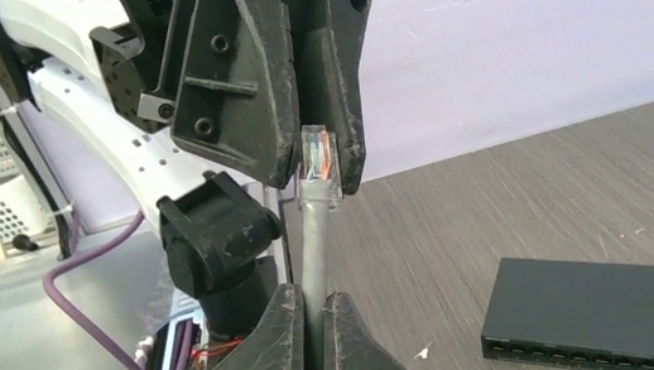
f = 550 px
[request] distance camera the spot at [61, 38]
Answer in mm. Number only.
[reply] 418
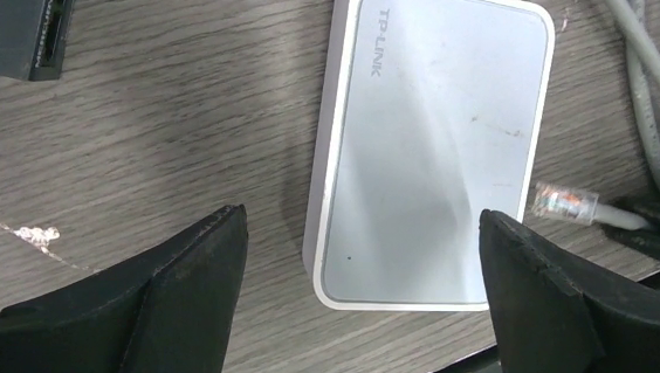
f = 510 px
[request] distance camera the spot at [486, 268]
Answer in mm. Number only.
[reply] 139
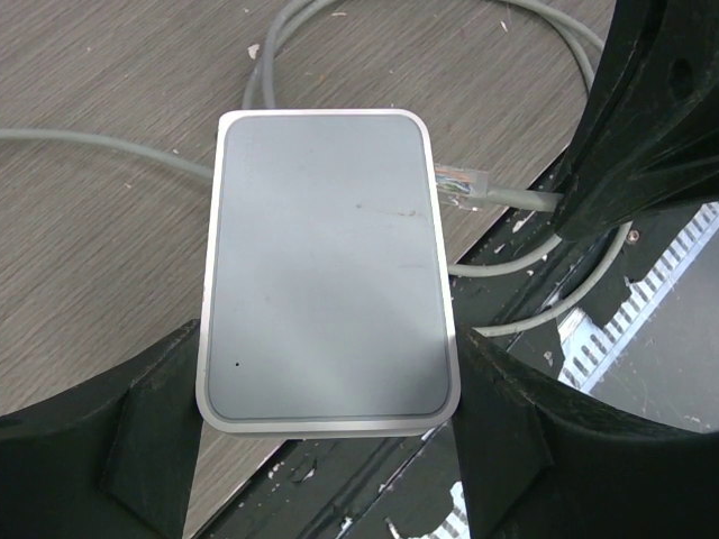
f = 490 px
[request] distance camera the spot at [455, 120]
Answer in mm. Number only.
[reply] 340
